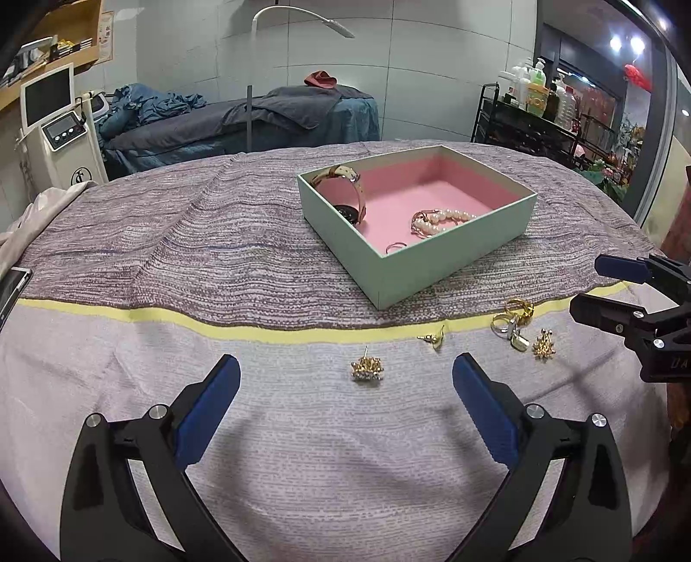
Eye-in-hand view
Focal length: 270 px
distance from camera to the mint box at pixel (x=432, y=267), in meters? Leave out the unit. 0.182
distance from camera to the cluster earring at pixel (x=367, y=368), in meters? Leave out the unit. 0.139
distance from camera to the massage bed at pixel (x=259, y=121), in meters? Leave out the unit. 0.721
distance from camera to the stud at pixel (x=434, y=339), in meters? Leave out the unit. 0.161
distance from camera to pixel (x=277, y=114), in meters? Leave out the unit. 0.719
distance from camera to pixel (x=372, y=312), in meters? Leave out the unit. 0.183
